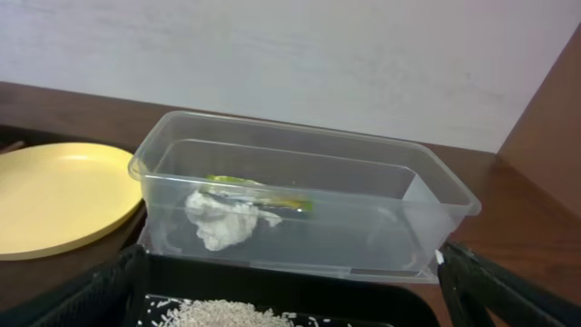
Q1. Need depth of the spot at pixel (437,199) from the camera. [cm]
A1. 32.9 cm.

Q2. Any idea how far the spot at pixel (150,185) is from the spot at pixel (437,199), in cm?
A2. 29.4 cm.

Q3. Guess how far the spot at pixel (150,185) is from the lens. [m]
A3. 0.234 m.

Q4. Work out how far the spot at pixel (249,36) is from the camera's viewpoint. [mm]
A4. 540 mm.

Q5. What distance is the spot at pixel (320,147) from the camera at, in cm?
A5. 36.8 cm.

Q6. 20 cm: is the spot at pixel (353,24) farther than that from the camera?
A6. Yes.

